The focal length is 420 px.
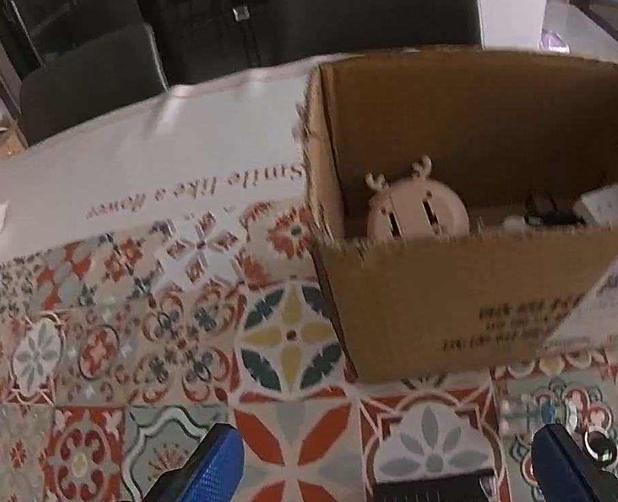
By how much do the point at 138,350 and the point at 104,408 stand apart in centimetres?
5.8

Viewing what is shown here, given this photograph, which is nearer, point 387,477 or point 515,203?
point 387,477

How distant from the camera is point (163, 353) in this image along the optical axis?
1.047ft

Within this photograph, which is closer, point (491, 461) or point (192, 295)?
point (491, 461)

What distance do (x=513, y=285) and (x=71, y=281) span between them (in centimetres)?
42.1

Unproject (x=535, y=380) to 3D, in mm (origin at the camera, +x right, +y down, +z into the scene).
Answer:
(151, 85, 241)

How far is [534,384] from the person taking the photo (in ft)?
0.786

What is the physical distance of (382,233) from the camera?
0.932 feet

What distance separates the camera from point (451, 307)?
18.1 centimetres

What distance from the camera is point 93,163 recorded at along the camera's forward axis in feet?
1.788

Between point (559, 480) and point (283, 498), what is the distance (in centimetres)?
20.1

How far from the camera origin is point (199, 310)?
1.107 ft

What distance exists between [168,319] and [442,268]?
25.6 cm

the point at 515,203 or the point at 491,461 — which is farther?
the point at 515,203

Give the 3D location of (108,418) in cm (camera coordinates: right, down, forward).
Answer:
(-16.9, 12.6, 29.3)

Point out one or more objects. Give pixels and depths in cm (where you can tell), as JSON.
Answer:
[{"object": "cardboard box", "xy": [500, 290], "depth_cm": 17.0}, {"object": "cord", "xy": [432, 496]}]

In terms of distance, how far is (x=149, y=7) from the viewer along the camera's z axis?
131.4 centimetres

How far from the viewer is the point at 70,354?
0.344m
